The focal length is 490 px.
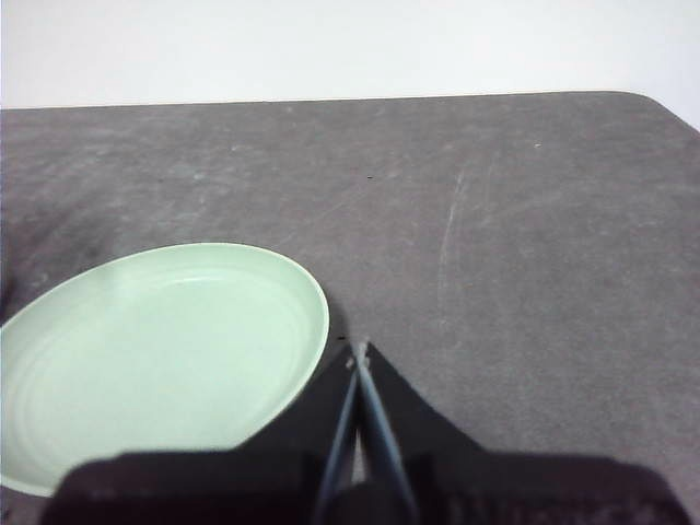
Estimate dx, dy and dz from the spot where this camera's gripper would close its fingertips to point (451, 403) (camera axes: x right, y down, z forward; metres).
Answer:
(0.050, 0.051, 0.132)

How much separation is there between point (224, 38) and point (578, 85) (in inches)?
20.07

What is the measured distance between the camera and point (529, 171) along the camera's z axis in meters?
0.501

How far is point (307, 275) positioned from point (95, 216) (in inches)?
10.42

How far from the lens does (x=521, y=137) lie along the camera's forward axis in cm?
57.8

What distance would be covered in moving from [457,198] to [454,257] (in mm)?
101

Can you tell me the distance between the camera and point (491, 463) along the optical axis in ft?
0.188

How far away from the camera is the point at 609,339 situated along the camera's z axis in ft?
0.977

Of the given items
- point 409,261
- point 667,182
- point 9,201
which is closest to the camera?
point 409,261

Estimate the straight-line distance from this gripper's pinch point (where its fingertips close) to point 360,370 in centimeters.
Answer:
2.1

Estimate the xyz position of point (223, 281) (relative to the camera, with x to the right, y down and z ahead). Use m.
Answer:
(-0.097, 0.015, 0.354)

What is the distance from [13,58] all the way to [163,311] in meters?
0.676

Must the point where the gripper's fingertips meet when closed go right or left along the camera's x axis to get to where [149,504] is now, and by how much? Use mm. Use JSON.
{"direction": "left", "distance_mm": 22}

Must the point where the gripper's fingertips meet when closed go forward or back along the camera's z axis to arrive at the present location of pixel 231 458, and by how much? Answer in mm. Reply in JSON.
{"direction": "back", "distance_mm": 77}

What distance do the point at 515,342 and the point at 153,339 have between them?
8.87 inches

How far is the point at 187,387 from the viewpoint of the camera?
0.911 ft

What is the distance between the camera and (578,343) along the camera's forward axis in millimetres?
297

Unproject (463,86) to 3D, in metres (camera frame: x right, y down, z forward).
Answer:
(0.153, -0.255, 0.723)

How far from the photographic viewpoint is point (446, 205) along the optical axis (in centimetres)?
45.0

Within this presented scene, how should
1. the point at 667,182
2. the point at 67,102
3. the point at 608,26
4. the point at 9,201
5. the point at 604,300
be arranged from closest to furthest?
the point at 604,300
the point at 667,182
the point at 9,201
the point at 608,26
the point at 67,102

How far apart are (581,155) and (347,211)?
26.6cm

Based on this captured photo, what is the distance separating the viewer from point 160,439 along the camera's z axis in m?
0.250

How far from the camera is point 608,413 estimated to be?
10.02 inches

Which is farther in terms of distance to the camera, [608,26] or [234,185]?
[608,26]

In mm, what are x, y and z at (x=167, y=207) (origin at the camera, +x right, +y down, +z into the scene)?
(-185, -52, 478)

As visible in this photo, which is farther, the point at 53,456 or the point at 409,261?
the point at 409,261

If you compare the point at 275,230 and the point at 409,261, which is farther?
the point at 275,230
